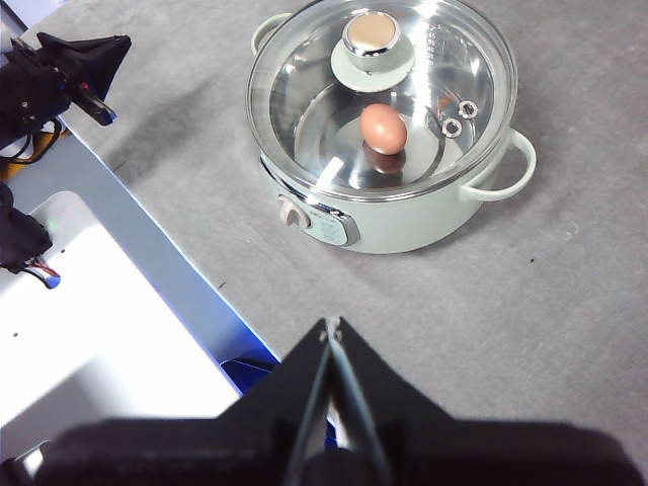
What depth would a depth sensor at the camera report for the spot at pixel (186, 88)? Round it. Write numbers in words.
Sixty-two centimetres
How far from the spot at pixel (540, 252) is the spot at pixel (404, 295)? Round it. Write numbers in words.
Fifteen centimetres
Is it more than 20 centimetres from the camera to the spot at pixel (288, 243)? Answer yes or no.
Yes
